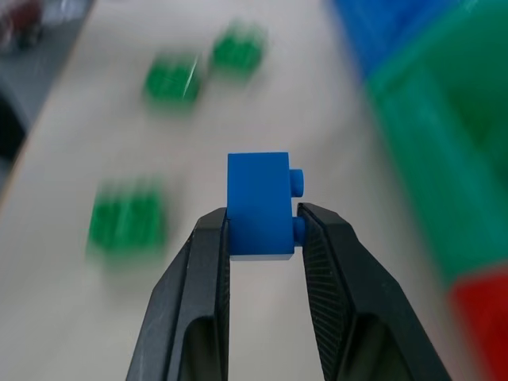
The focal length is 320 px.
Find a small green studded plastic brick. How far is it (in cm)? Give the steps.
Position in the image: (173, 78)
Endpoints: (146, 79), (201, 79)
Apparent size = 201 − 146 = 55 px
Physical size ≈ 3.7 cm
Depth = focal length × physical size ÷ apparent size = 320 × 3.7 ÷ 55 = 21.5 cm
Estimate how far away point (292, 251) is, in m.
0.09
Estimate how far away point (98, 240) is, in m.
0.15
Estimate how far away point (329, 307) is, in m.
0.07
